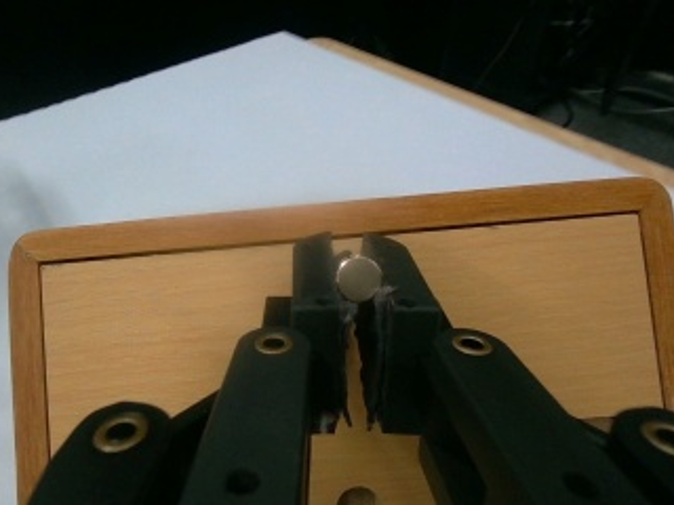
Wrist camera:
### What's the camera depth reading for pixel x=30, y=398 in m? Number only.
0.095

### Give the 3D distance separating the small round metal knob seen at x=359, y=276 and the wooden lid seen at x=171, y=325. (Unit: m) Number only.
0.050

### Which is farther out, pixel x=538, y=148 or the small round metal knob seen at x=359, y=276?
pixel x=538, y=148

